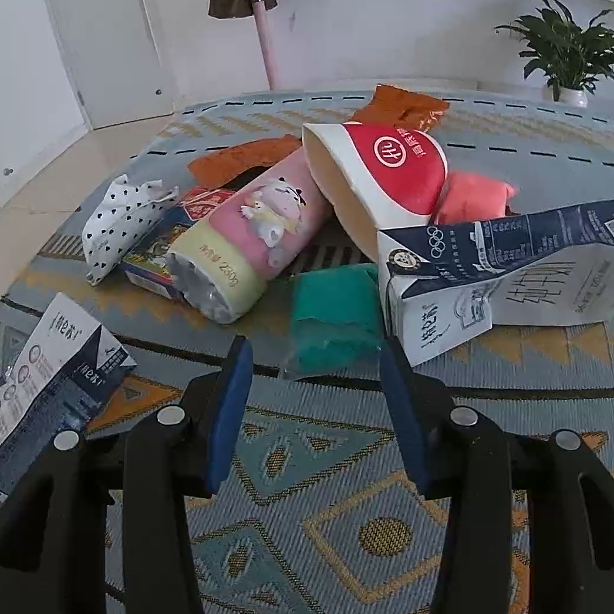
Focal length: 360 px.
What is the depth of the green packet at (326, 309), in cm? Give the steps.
Real span ≈ 4.9 cm
Endpoints: (322, 268), (334, 373)
Span in pixels = √((334 − 322)² + (373 − 268)²) = 106 px
Depth = focal length × real span / span in pixels = 360 × 4.9 / 106 = 16.6 cm
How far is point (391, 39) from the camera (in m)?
1.323
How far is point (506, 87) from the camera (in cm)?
132.1
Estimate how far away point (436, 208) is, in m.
0.209
